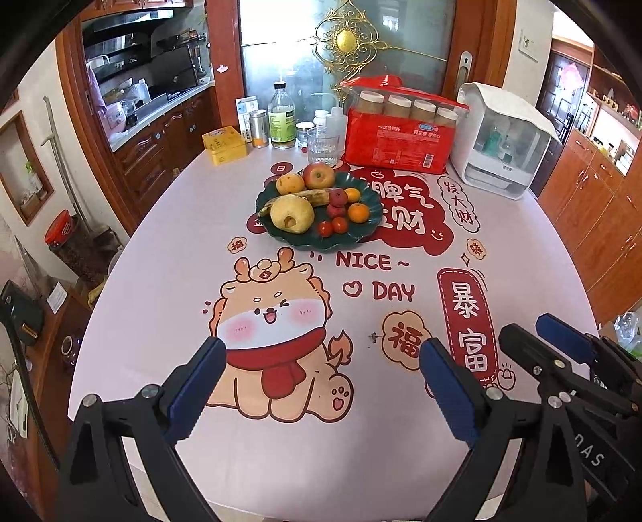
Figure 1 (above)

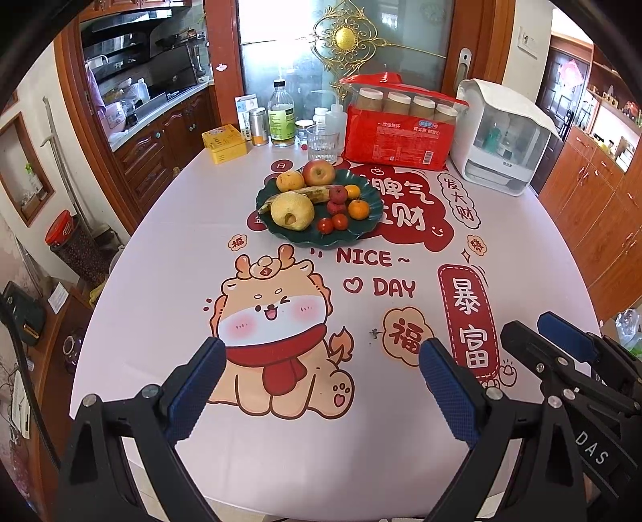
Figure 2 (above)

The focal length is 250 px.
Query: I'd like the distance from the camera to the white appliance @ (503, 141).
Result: 44.8 cm.
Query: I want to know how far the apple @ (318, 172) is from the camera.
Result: 46.4 cm or so.
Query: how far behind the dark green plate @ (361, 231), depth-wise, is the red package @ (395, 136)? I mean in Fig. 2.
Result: by 8.6 cm
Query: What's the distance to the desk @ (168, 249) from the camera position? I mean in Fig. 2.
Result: Looks like 41.2 cm.
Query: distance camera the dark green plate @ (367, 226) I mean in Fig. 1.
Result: The camera is 43.3 cm from the dark green plate @ (367, 226).
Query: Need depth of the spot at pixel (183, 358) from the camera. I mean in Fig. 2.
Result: It's roughly 29.8 cm from the lens.
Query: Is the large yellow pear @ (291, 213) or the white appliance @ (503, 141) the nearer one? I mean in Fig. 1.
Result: The closer one is the large yellow pear.
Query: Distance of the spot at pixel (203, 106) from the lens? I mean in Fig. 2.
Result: Depth: 157.1 cm.
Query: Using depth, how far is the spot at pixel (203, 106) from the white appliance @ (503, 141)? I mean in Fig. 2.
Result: Close to 212.0 cm.
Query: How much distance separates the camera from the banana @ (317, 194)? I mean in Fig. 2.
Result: I'd say 43.9 cm.
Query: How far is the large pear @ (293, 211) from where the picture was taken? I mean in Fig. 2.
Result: 38.4 cm.
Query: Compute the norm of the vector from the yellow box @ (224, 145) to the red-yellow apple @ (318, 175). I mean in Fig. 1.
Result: Looks like 31.8 cm.
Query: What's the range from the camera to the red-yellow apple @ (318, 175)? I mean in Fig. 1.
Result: It's roughly 46.6 cm from the lens.
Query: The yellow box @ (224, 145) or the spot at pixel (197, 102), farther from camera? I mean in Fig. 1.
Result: the spot at pixel (197, 102)
